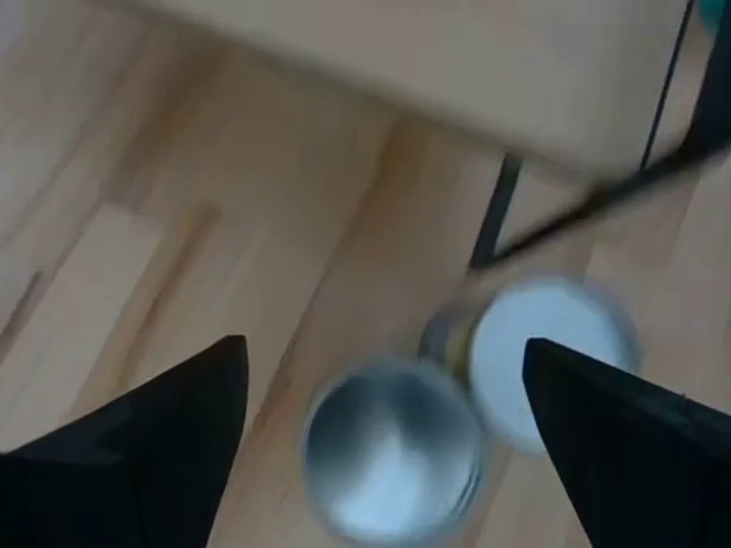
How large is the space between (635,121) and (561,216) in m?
0.039

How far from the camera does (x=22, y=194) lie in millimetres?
275

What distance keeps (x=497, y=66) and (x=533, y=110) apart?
18mm

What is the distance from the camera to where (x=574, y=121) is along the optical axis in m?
0.154

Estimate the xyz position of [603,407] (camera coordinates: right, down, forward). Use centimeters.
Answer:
(3.8, 2.2, 8.0)

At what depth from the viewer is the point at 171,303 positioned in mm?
273

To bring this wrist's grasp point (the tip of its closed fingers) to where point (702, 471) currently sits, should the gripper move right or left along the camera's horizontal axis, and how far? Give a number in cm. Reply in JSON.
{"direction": "right", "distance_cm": 3.5}

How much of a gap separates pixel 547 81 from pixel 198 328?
0.211 metres

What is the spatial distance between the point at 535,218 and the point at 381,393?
172 mm

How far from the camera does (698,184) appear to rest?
12.49 inches

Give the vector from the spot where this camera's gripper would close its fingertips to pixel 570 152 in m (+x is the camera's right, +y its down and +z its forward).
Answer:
(0.055, -0.057, 0.042)

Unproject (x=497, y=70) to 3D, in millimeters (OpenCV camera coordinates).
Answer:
(41, -63, 154)

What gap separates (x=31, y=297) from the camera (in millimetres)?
266

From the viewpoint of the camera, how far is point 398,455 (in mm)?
182

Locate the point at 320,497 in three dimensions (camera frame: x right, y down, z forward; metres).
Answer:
(-0.016, 0.081, 0.177)

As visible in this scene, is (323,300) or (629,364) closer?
(629,364)

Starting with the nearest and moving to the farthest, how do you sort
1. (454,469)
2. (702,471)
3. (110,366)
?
1. (702,471)
2. (454,469)
3. (110,366)

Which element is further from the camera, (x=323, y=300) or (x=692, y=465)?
(x=323, y=300)

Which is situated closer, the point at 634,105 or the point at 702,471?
the point at 702,471

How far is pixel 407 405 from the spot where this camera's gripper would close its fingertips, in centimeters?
8.1

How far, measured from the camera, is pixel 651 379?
0.293m

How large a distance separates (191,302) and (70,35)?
0.181 metres

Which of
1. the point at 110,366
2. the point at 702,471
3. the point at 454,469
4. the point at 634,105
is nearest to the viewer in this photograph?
the point at 702,471

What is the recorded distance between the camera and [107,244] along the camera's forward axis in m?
0.275

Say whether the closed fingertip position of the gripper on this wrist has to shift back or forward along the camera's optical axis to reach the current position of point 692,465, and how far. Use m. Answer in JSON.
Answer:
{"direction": "back", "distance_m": 0.046}

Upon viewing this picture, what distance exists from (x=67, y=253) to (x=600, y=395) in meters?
0.283

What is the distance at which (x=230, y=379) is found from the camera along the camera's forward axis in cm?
9.0
